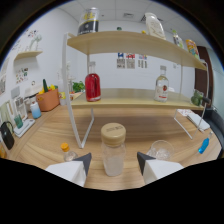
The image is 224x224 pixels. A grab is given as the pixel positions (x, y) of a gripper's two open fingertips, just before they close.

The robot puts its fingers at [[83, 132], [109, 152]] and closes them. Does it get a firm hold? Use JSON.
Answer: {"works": false, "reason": "finger_hits_object"}

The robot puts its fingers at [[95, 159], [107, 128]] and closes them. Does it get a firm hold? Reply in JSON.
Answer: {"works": true}

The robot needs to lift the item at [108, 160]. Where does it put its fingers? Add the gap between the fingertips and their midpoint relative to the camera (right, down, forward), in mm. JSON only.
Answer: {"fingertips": [[95, 143], [130, 143]], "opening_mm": 61, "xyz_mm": [2, 54, 146]}

